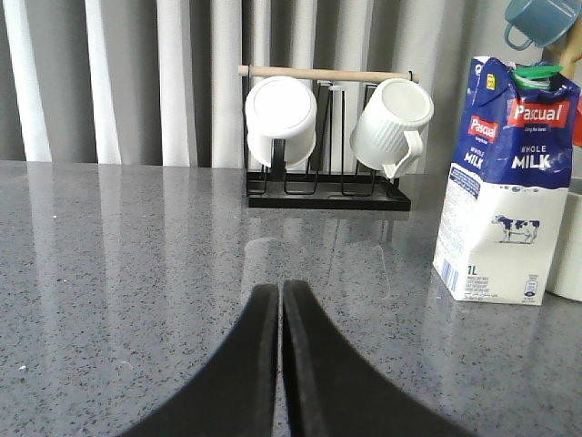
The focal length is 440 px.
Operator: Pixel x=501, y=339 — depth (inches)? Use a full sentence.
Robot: In camera coordinates, pixel x=501, y=339 has a depth of 13.5 inches.
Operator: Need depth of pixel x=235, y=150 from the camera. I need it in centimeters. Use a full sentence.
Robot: The range from the camera to pixel x=235, y=150 is 76.7 centimeters.
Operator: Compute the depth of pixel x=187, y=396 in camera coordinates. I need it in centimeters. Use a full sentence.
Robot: Pixel x=187, y=396 sits 6.7 centimeters from the camera.
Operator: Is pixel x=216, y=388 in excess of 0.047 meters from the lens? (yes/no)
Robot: yes
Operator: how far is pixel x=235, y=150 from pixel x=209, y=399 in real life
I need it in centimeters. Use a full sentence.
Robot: The segment joining pixel x=209, y=399 and pixel x=235, y=150 has a length of 71.5 centimeters.
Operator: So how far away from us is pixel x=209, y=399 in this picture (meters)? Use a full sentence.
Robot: Pixel x=209, y=399 is at a depth of 0.066 meters.
